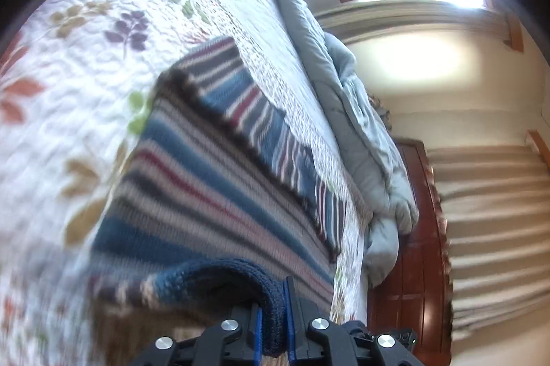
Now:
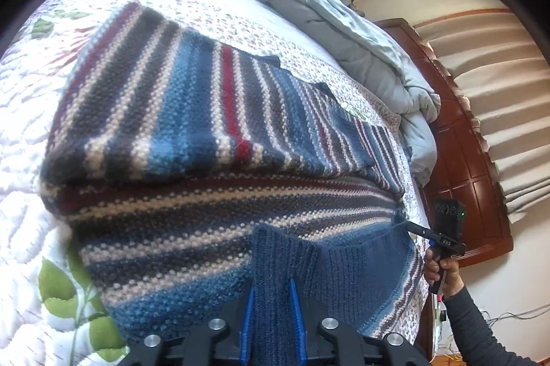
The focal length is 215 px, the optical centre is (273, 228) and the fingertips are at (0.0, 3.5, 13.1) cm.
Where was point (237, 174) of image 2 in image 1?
[226, 133]
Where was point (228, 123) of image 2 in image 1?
[235, 113]
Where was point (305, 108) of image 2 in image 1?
[279, 139]
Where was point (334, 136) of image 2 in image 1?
[290, 165]
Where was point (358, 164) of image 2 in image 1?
[299, 191]
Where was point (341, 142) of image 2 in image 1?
[294, 171]
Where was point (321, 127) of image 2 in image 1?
[284, 155]
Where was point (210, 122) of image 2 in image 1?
[228, 106]
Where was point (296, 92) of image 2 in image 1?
[280, 131]
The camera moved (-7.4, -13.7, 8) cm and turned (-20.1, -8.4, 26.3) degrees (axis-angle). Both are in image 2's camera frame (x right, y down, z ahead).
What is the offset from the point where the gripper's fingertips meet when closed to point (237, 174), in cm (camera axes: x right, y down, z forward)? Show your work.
Same point in image 1: (226, 133)
Lens distortion: too large to triangulate
Estimated depth ~ 13.3 cm
Right of the camera ~ -2.3 cm
Down from the camera ~ -3.5 cm
From the fingertips = (right, down, depth) - fingertips = (-2.3, -3.5, 13.3) - (0.0, 3.5, 13.1) = (-2.3, -7.0, 0.2) cm
Would closing now pinch that exact spot? no
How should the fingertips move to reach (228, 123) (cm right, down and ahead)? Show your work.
Same point in image 1: (235, 113)
Lens distortion: too large to triangulate
Estimated depth ~ 12.7 cm
Right of the camera ~ -3.0 cm
Down from the camera ~ -6.9 cm
From the fingertips = (right, down, depth) - fingertips = (-3.0, -6.9, 12.7) - (0.0, 3.5, 13.1) = (-3.0, -10.4, -0.4) cm
Would closing now pinch that exact spot? no
